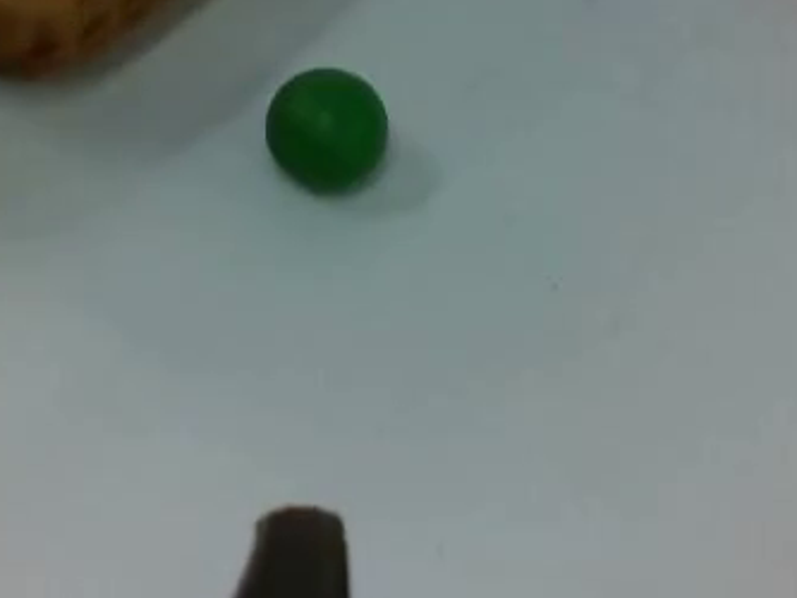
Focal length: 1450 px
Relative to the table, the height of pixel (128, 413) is 0.0 centimetres.
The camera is 39.9 centimetres above the table.
